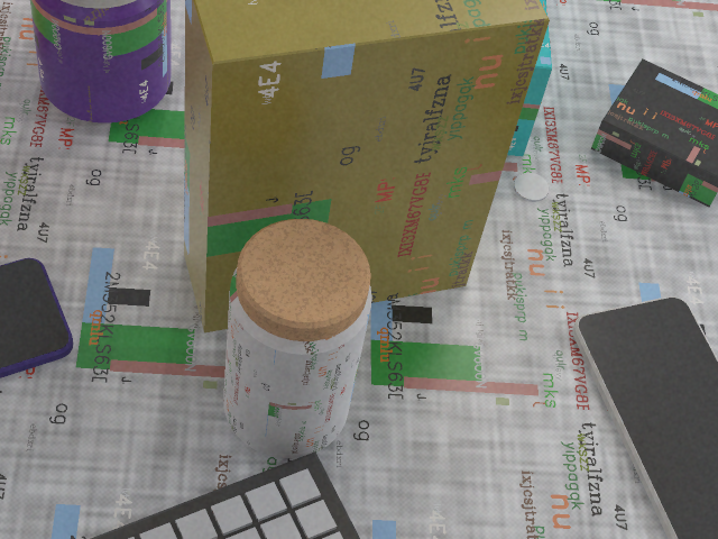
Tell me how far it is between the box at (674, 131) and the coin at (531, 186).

0.098 m

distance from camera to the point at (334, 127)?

0.621 m

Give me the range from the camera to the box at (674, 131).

0.830 m

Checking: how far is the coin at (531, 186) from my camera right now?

0.825 m

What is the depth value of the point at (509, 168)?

0.834 m

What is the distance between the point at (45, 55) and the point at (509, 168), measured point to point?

0.295 m

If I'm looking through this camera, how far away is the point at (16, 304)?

0.725 m

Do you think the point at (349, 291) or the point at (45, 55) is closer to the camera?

The point at (349, 291)

